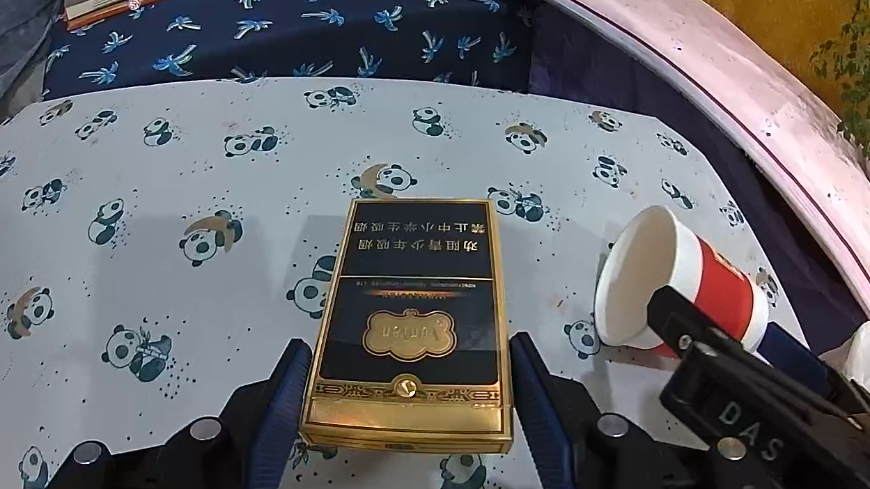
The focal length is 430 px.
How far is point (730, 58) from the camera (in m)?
0.519
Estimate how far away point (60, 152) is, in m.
0.233
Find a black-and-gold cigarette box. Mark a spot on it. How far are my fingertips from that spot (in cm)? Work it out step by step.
Where the fingertips would meet: at (405, 344), depth ~ 13.1 cm
Black-and-gold cigarette box: at (412, 323), depth ~ 12.1 cm
Ahead = object depth - fingertip depth = 12.1 - 13.1 = -1.0 cm
Right of the fingertips ~ 0.2 cm
Down from the fingertips ~ -0.9 cm
Distance = sqrt(ahead**2 + right**2 + down**2) = sqrt((-1.0)**2 + 0.2**2 + (-0.9)**2) = 1.4 cm
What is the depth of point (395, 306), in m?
0.126
